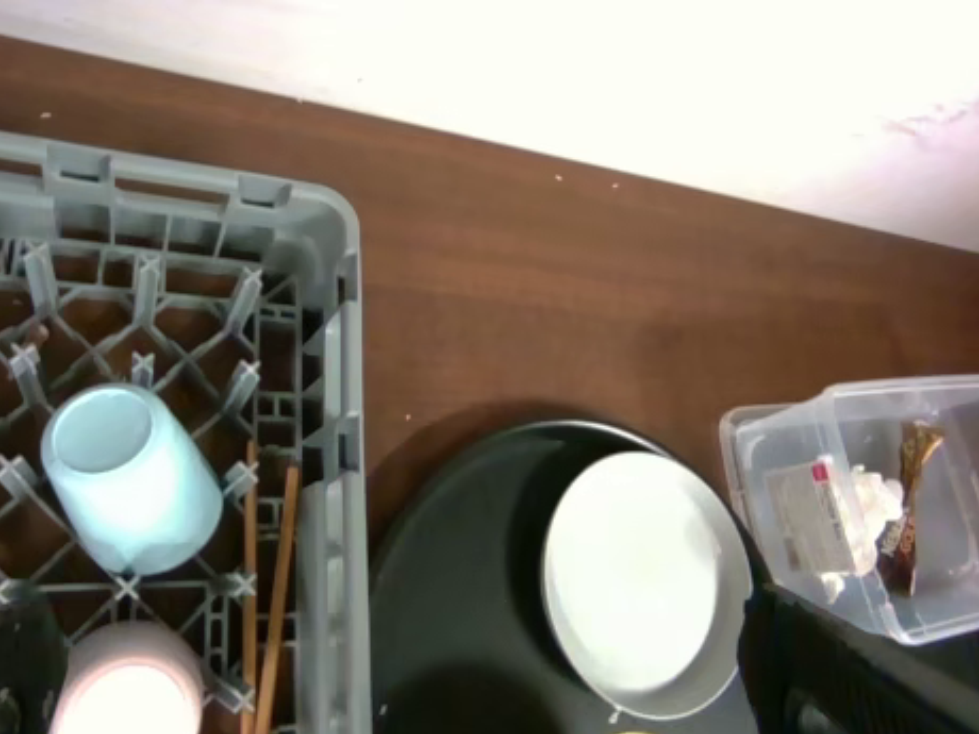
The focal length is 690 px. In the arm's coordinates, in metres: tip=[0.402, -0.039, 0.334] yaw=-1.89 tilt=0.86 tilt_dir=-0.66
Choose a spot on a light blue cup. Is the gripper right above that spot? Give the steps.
Light blue cup: pixel (128, 469)
Spot straight below the gripper: (188, 623)
Error right in the picture ≈ -0.041 m
Error up in the picture ≈ 0.062 m
Picture right, in the arm's axes = (cos(yaw), sin(yaw)) = (cos(-1.89), sin(-1.89)) = (-0.314, -0.949)
Picture up, in the arm's axes = (-sin(yaw), cos(yaw)) = (0.949, -0.314)
Move = error right × picture right + error up × picture up = -0.041 × (-0.314, -0.949) + 0.062 × (0.949, -0.314) = (0.072, 0.019) m
Goal = tip + move = (0.402, -0.039) + (0.072, 0.019) = (0.474, -0.020) m
Distance to move = √(0.072² + 0.019²) = 0.074 m
Lined up (within 0.02 m)? 0.074 ≥ 0.02, so no
